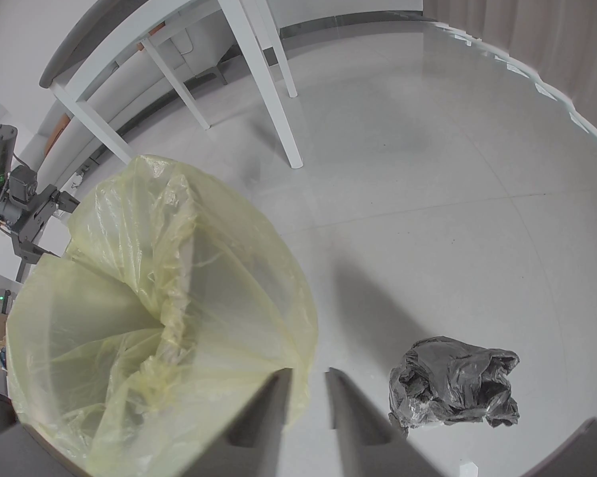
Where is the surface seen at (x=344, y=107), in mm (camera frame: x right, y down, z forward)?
(124, -367, 521)

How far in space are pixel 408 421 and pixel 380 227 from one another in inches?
10.64

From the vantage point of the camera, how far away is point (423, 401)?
0.390 ft

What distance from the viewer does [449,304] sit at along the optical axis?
236mm

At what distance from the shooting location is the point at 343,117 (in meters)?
0.497

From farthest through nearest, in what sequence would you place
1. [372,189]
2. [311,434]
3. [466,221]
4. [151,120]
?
1. [151,120]
2. [372,189]
3. [466,221]
4. [311,434]

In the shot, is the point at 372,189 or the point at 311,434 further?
the point at 372,189

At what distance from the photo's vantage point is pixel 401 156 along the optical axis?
0.382 meters

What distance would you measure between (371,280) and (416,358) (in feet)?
0.495

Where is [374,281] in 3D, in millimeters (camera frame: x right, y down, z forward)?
(112, 61, 284)

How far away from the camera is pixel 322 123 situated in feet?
1.656

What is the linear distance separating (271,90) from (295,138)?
0.209 meters

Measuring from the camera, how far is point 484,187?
0.982ft

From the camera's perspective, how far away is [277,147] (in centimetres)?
50.4

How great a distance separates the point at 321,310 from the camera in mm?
288

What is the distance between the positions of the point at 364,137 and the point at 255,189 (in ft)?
0.888

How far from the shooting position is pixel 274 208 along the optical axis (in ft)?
1.336

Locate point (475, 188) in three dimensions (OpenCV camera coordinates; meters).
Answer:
(0.324, -0.103, 0.304)

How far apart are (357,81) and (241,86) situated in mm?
561

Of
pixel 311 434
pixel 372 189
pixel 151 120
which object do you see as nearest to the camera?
pixel 311 434

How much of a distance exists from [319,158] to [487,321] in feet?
1.411

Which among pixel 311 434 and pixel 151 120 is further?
pixel 151 120

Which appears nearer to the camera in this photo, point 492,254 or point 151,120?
point 492,254
